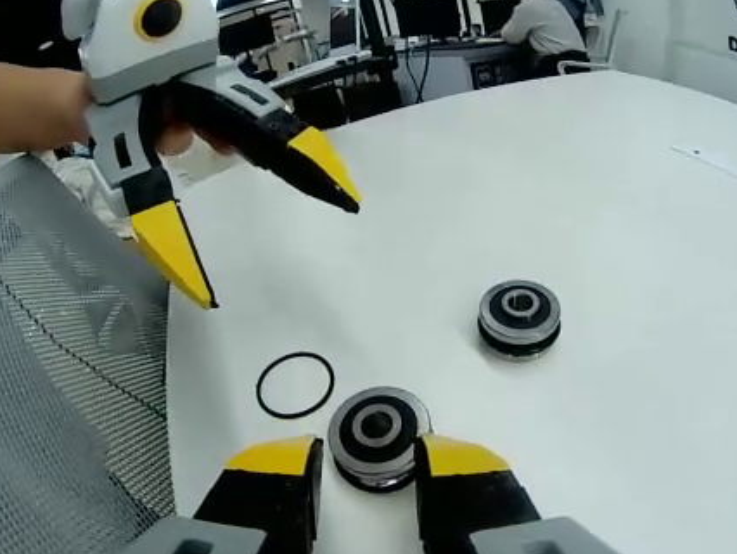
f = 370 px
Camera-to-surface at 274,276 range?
28 cm.
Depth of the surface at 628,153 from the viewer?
33 cm.
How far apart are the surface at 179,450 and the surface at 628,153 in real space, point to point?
50 cm.
